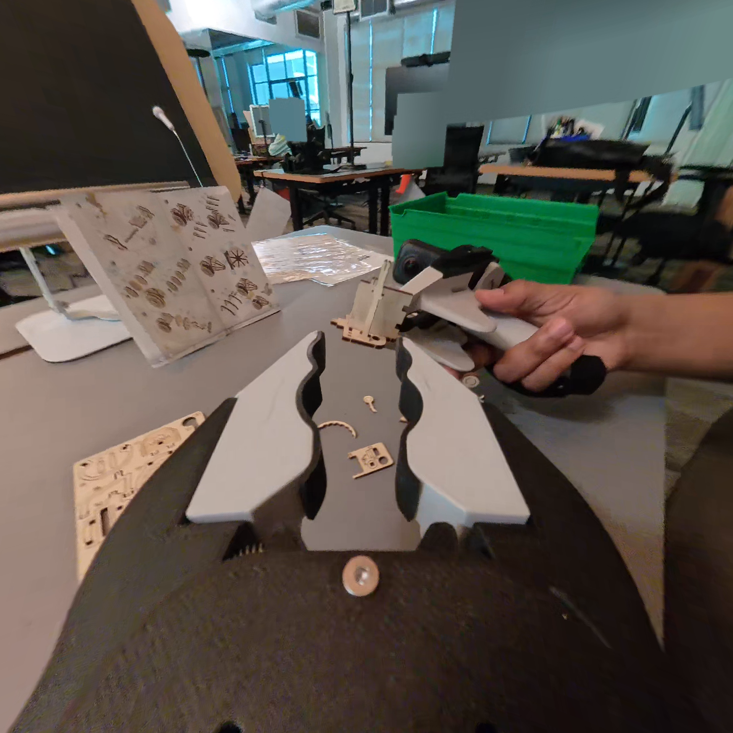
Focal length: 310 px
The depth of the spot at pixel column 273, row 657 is 42 millimeters.
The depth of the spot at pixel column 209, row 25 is 4870 millimeters.
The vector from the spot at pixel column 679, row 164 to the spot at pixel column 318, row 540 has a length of 6470 millimeters.
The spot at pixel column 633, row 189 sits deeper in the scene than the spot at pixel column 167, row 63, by 853 millimeters.
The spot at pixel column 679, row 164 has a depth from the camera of 4152 millimeters.
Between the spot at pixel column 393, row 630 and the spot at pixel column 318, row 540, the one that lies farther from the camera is the spot at pixel column 318, row 540.
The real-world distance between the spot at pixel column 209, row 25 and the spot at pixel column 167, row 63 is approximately 7149 millimeters.
